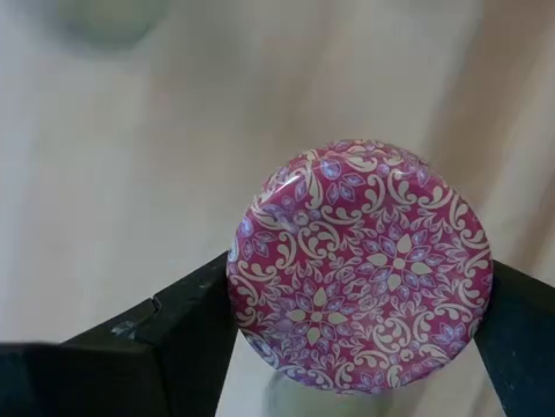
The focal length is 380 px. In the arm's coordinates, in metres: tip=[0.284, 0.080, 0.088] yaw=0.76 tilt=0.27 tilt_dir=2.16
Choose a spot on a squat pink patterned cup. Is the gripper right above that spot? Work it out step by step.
Squat pink patterned cup: at (360, 278)
Spot straight below the gripper: (354, 277)
Gap right in the picture ≈ -0.002 m
Gap up in the picture ≈ 0.006 m
Picture right, in the arm's axes = (cos(yaw), sin(yaw)) = (cos(0.76), sin(0.76)) = (0.725, 0.689)
Picture up, in the arm's axes = (-sin(yaw), cos(yaw)) = (-0.689, 0.725)
Move = gap right × picture right + gap up × picture up = -0.002 × (0.725, 0.689) + 0.006 × (-0.689, 0.725) = (-0.006, 0.003) m
New position = tip + move = (0.284, 0.080) + (-0.006, 0.003) = (0.278, 0.083) m
Distance to move = √((-0.006)² + 0.003²) = 0.007 m
Lined up (within 0.02 m)? 0.007 < 0.02, so yes
